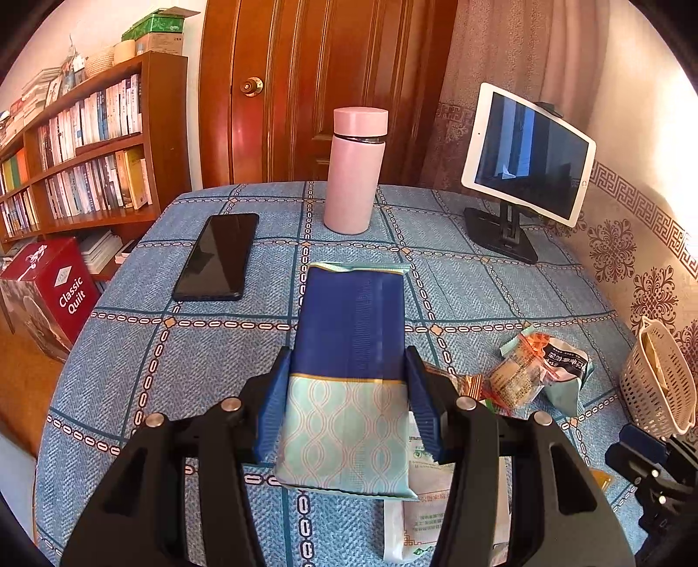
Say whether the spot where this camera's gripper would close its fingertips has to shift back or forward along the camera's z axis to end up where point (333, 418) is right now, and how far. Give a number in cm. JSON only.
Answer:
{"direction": "back", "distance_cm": 3.3}

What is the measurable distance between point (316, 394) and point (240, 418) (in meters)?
0.04

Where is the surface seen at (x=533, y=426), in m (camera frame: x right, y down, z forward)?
(0.057, 0.043, 0.058)

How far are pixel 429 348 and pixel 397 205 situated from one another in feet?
0.97

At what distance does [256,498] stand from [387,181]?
38.76 inches

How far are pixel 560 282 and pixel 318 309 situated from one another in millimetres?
428

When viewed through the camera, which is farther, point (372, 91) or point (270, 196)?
point (372, 91)

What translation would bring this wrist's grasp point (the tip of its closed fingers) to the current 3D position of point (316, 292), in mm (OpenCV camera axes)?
(-14, -32, 2)

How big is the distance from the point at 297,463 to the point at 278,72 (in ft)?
3.20

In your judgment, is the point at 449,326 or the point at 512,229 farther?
the point at 512,229

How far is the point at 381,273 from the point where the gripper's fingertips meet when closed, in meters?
0.05

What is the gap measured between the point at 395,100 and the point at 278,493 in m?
0.99

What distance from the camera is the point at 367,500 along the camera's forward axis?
128 mm

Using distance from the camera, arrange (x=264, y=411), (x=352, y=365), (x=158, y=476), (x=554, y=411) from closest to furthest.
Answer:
(x=158, y=476)
(x=264, y=411)
(x=352, y=365)
(x=554, y=411)

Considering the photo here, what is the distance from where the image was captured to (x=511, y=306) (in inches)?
11.14

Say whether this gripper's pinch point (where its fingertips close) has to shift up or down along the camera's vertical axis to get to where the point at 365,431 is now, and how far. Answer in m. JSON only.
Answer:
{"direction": "down", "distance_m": 0.023}

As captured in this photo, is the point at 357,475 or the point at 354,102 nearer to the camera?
the point at 357,475

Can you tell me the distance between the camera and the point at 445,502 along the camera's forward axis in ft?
0.36

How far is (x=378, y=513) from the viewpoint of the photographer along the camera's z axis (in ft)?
0.40

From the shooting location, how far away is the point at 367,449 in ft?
0.30

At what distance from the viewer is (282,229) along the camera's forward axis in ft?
1.13

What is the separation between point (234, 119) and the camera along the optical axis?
739 mm

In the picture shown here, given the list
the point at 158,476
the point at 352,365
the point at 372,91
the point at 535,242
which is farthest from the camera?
the point at 372,91

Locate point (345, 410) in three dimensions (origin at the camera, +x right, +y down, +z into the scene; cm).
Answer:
(0.0, 5.0, 10.0)

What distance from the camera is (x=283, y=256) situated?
30.2 cm

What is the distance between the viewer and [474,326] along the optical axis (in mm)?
253

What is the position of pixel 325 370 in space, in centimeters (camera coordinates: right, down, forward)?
(-0.9, 3.6, 11.0)
